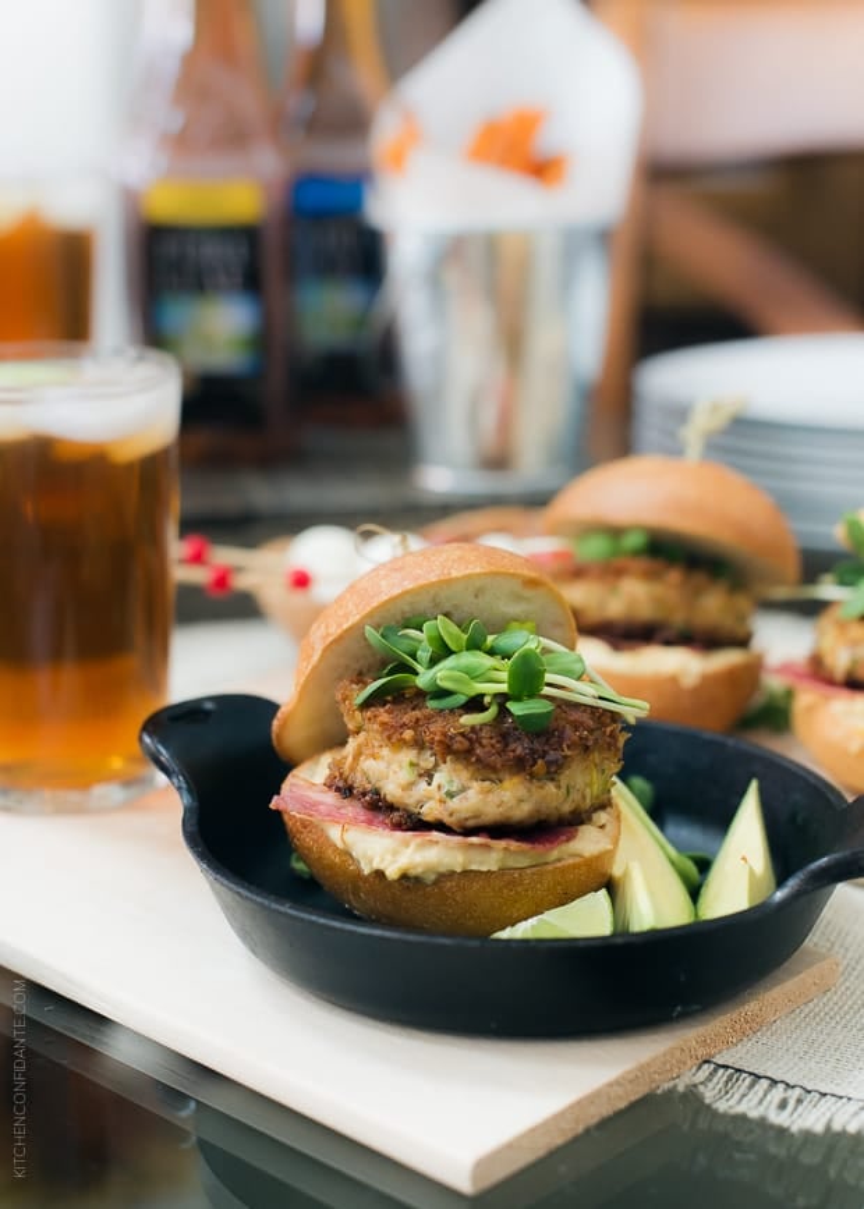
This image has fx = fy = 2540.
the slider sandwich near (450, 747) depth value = 58.8 cm
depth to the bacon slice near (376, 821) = 59.9 cm
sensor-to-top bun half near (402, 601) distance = 61.5 cm
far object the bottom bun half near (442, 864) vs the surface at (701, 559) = the surface at (701, 559)
